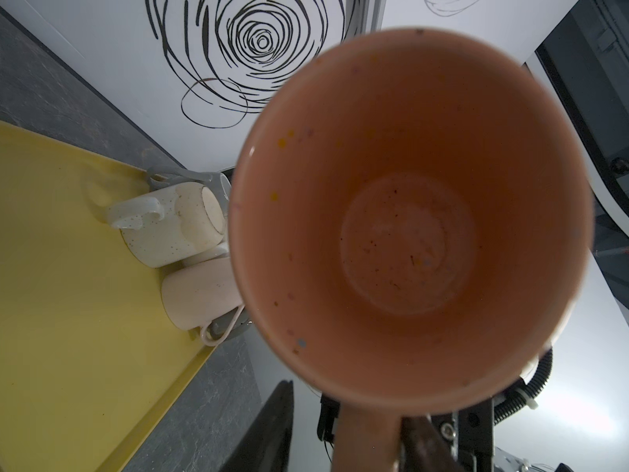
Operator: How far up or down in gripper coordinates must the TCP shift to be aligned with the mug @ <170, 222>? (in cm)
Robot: 3.6 centimeters down.
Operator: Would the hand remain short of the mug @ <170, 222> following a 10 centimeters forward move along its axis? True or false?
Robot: True.
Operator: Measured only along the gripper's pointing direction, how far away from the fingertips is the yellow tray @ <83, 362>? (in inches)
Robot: About 3.7 inches.
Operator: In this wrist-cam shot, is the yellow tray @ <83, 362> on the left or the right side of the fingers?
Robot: Left.
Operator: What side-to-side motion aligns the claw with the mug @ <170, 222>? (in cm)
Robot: 20.2 centimeters to the left.
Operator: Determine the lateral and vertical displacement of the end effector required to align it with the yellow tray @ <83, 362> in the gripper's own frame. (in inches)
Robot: 8.3 inches to the left / 3.7 inches down.
